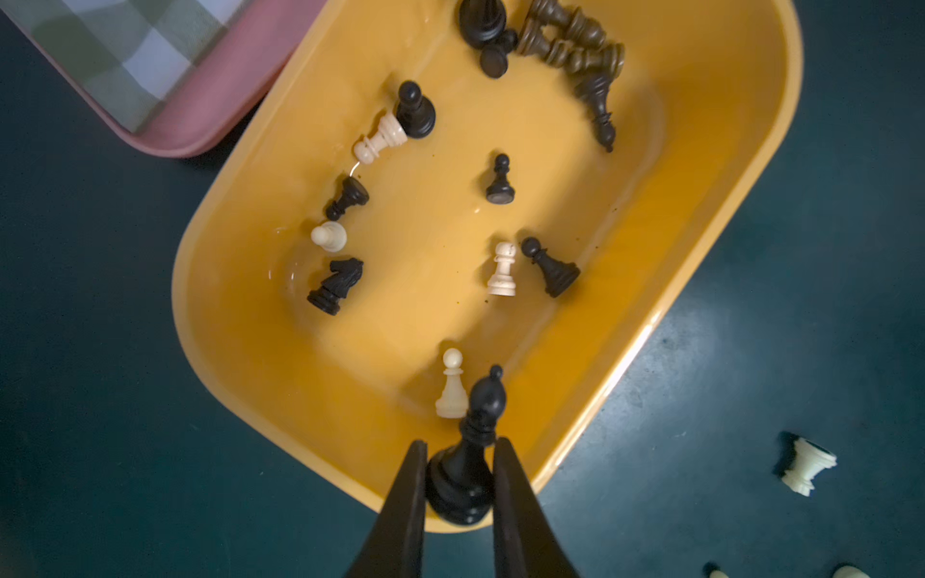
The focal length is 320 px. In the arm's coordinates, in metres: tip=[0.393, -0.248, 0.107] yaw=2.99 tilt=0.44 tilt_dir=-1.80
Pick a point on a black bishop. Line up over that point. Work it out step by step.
Black bishop: at (481, 405)
Spot straight below the gripper: (458, 464)
Error right in the image: about 0.006 m
Error up in the image: about 0.020 m
Image right, in the arm's axes = (cos(yaw), sin(yaw)) = (cos(2.99), sin(2.99)) = (-0.989, 0.151)
Image up, in the arm's axes = (-sin(yaw), cos(yaw)) = (-0.151, -0.989)
Move = error right * image right + error up * image up = 0.006 * (-0.989, 0.151) + 0.020 * (-0.151, -0.989) = (-0.009, -0.019) m
New position = tip + move = (0.393, -0.248) + (-0.009, -0.019) = (0.384, -0.267) m
Length of the move = sqrt((-0.009)^2 + (-0.019)^2) = 0.021 m
Lined up before moving (within 0.02 m)? 0.021 >= 0.02, so no
